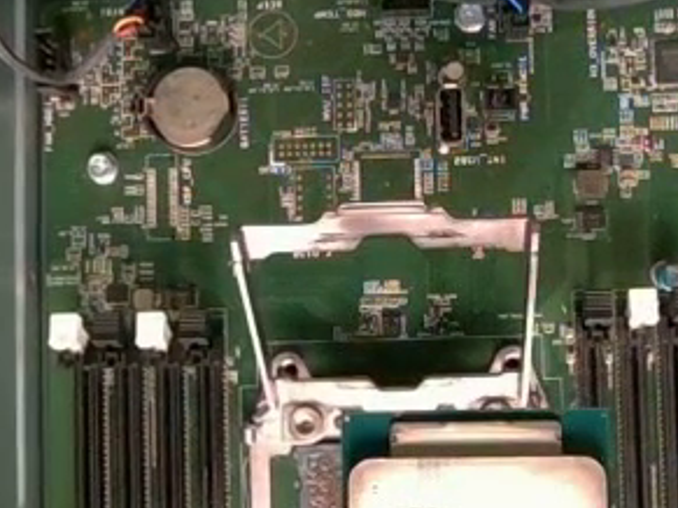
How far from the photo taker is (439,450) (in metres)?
0.142

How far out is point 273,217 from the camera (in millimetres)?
235

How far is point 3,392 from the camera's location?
0.227 metres

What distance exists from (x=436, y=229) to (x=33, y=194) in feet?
0.337

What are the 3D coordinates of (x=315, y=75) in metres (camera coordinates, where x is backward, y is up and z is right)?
(-0.234, 0.046, -0.006)

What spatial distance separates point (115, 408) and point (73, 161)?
2.49 inches

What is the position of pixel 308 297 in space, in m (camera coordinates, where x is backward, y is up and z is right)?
(-0.234, -0.011, -0.007)

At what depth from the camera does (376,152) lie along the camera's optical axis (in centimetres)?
23.2

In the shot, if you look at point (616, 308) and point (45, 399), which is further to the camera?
point (45, 399)

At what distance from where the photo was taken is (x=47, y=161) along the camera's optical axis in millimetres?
241

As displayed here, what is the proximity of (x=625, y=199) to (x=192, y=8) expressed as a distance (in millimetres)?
121

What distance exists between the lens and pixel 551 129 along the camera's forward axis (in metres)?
0.227

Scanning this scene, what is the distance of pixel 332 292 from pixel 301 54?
2.40 inches

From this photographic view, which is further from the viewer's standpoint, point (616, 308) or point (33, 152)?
point (33, 152)

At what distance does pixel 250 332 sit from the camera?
0.768 ft

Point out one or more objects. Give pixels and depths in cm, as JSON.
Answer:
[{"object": "cpu cover", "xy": [383, 224], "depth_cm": 22.5}]

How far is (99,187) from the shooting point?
0.787 feet
